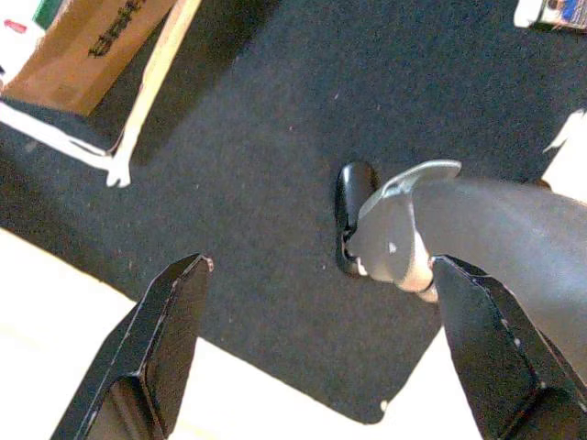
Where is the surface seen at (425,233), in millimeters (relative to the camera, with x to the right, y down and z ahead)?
(81, 11, 237)

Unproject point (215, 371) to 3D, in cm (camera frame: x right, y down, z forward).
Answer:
(-15.2, 28.9, 69.1)

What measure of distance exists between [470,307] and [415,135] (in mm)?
547

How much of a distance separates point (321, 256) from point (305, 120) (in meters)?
0.22

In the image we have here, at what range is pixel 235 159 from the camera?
0.61 m

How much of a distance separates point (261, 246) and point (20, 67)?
0.40m

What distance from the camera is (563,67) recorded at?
22.34 inches

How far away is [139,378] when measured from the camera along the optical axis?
0.214 ft

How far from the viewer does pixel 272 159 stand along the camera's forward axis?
1.996ft

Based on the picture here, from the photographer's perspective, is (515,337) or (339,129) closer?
(515,337)

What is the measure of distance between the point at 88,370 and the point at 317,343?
62.8cm

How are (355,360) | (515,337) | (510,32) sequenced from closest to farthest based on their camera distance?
1. (515,337)
2. (510,32)
3. (355,360)

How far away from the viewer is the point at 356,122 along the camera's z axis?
1.950 ft

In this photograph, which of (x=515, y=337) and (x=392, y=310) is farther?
(x=392, y=310)

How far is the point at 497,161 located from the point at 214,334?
1.839 ft

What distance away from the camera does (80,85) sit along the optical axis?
52.4cm

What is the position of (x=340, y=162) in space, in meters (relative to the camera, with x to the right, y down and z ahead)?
(0.071, -0.087, 0.605)

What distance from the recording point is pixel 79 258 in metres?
0.65

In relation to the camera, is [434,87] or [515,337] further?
[434,87]

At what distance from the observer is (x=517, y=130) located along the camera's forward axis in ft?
1.93

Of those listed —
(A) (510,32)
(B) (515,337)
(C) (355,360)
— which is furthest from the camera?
(C) (355,360)

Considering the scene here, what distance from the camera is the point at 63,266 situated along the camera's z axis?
656 millimetres

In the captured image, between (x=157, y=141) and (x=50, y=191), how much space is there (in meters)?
0.21
